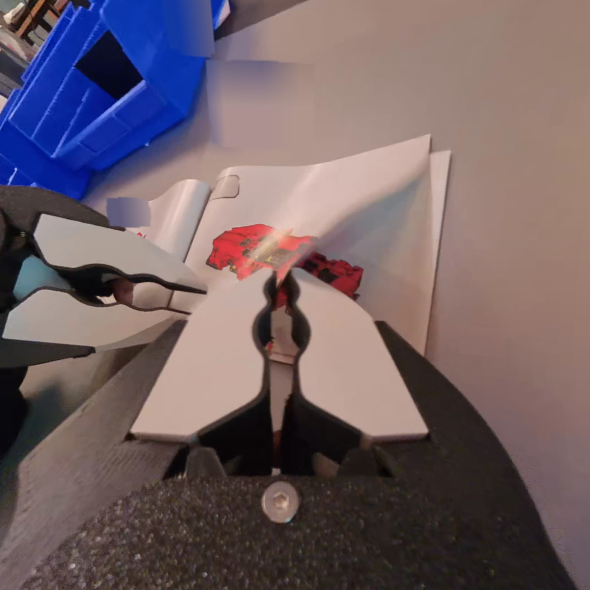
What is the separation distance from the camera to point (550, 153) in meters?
0.139

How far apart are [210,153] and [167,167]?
68 mm

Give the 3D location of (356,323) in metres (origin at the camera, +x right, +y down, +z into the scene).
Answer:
(0.019, 0.009, 0.096)

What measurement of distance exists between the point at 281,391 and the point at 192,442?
0.344 feet

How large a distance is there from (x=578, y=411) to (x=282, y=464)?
0.117m

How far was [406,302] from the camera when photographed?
148 mm

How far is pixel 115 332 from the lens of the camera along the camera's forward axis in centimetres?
15.7

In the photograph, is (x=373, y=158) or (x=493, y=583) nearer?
(x=493, y=583)

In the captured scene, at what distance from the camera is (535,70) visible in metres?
0.156

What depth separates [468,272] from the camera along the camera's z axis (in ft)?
0.455

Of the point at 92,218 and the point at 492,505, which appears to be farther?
the point at 92,218

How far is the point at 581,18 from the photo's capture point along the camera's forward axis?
6.07 inches

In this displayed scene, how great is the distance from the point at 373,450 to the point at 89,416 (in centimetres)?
6.1

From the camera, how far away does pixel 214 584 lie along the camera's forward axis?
0.042 m

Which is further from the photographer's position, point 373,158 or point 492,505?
point 373,158

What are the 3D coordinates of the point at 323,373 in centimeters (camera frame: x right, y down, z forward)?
(0.7, 2.0, 7.8)

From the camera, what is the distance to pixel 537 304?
0.400ft

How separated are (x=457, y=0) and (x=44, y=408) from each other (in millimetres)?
459

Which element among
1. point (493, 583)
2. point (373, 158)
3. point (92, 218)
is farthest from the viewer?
point (373, 158)

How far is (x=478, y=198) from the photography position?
0.149 meters

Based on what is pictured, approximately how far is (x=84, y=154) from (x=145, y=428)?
43.3 centimetres

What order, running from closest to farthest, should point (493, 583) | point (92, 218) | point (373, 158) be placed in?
point (493, 583)
point (92, 218)
point (373, 158)

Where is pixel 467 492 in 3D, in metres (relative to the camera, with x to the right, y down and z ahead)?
(0.031, 0.036, 0.056)
